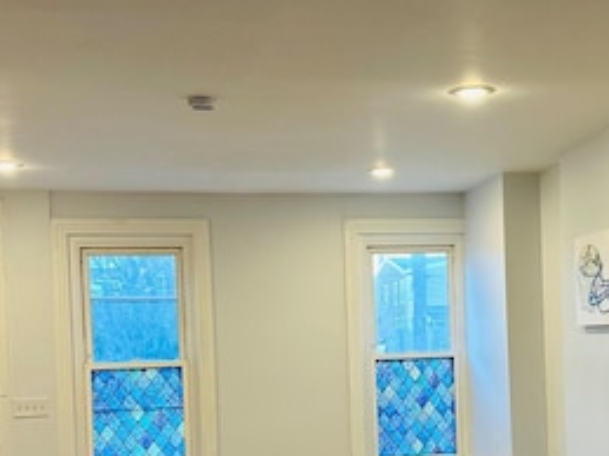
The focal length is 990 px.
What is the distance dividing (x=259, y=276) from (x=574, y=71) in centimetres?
315

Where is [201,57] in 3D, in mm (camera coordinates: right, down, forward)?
(-340, -570, 3552)

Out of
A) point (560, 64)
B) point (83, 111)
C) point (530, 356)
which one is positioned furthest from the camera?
point (530, 356)

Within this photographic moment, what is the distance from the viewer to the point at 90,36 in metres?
3.34

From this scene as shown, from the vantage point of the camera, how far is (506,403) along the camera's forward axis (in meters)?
5.89

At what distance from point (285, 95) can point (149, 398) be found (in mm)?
2977

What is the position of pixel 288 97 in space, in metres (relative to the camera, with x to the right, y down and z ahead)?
(-0.06, -0.51, 4.10)

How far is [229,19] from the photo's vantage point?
3.16m

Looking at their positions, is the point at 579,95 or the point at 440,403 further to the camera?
the point at 440,403

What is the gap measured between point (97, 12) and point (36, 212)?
3348 millimetres

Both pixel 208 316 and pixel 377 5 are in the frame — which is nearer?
pixel 377 5

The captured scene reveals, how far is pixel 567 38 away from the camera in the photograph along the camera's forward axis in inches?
132

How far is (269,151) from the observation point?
519cm

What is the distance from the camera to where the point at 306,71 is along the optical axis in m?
3.73

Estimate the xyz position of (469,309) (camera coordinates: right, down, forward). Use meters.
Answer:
(1.10, 0.54, 6.55)

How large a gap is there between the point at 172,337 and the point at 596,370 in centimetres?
278

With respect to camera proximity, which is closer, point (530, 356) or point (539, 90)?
point (539, 90)

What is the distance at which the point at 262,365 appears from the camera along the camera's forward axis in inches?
253

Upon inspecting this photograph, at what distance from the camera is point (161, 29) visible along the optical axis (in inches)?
128

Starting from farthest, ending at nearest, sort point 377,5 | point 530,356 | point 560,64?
point 530,356 → point 560,64 → point 377,5

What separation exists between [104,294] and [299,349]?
1262 millimetres

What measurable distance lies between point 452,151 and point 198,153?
132 centimetres

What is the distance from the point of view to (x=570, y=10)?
3.07 meters
